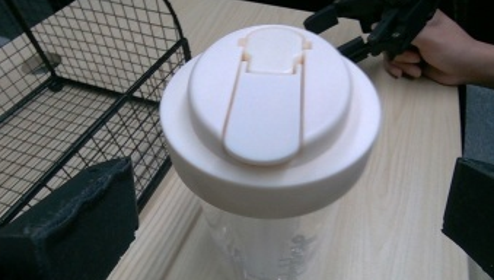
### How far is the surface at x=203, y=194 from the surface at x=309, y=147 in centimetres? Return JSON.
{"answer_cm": 4.1}

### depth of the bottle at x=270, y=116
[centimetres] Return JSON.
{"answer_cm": 10.1}

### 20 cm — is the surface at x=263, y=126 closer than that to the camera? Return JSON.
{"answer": true}

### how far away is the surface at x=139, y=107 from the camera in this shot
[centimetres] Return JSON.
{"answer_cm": 36.6}

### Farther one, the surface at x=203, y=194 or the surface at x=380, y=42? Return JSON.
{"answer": "surface at x=380, y=42"}

